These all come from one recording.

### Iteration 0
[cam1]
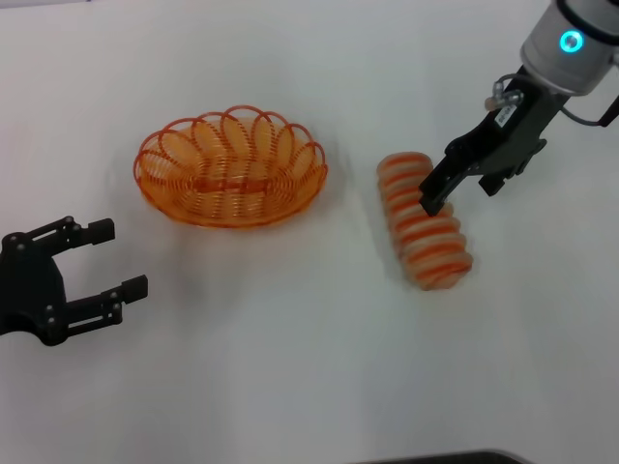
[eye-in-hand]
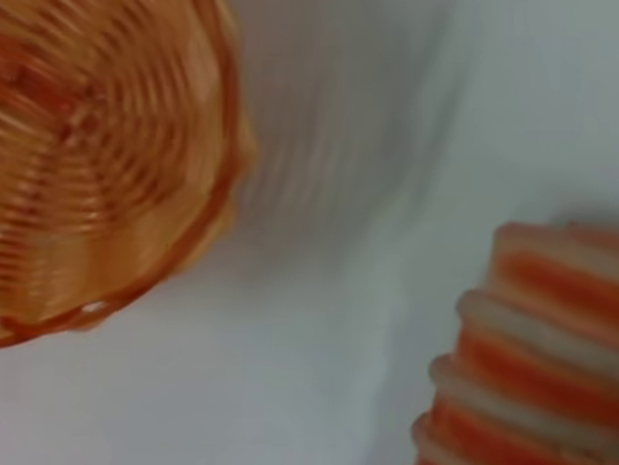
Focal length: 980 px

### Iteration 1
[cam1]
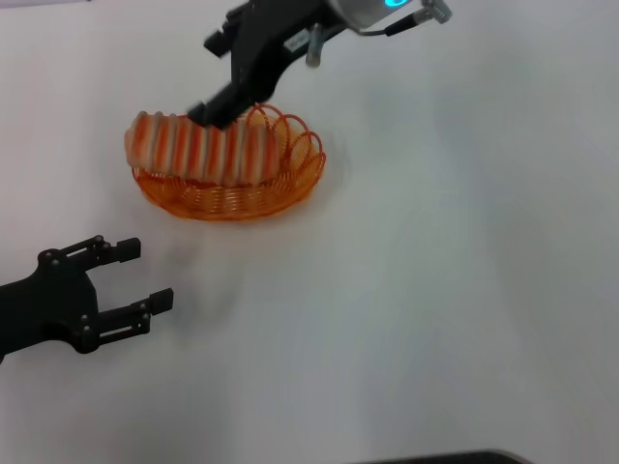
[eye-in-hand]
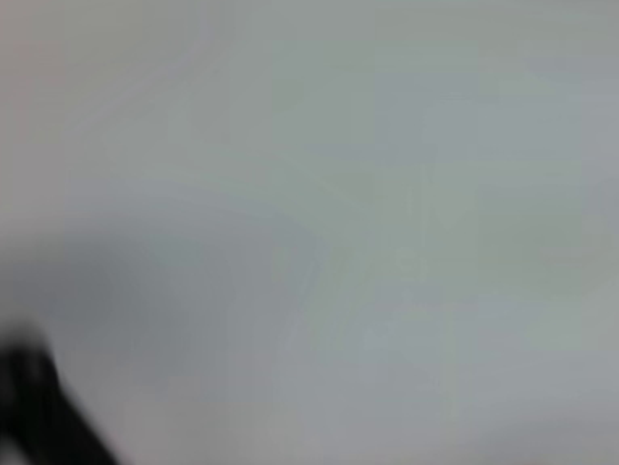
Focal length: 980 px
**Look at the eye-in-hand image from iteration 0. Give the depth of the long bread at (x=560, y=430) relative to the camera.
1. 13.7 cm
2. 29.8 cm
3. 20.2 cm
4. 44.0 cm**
3. 20.2 cm

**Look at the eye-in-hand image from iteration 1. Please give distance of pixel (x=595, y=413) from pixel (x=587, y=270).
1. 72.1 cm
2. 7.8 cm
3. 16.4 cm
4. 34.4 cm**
2. 7.8 cm

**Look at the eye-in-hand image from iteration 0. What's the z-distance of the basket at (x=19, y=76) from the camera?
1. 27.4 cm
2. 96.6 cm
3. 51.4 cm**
1. 27.4 cm

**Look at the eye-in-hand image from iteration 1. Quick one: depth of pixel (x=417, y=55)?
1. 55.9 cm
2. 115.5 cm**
1. 55.9 cm

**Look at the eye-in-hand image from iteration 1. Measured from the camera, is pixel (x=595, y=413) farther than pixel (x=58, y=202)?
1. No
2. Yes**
1. No

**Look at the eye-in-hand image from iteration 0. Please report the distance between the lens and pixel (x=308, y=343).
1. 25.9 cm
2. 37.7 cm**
1. 25.9 cm

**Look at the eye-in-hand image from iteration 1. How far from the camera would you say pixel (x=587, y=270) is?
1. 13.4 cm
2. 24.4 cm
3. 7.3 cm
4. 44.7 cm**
4. 44.7 cm

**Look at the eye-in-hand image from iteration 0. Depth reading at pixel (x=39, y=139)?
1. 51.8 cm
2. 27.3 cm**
2. 27.3 cm

